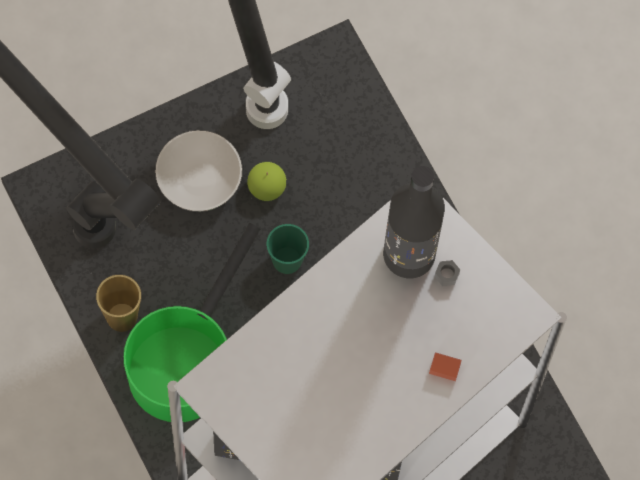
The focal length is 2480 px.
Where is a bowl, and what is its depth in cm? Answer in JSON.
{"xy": [198, 170], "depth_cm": 419.8}
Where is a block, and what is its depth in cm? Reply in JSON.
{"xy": [445, 366], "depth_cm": 350.1}
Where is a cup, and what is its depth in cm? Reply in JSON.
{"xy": [287, 247], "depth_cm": 415.4}
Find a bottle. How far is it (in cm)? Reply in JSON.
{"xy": [414, 226], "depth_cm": 338.0}
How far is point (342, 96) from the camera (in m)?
4.256
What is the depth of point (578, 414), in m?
4.855
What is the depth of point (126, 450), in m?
4.806
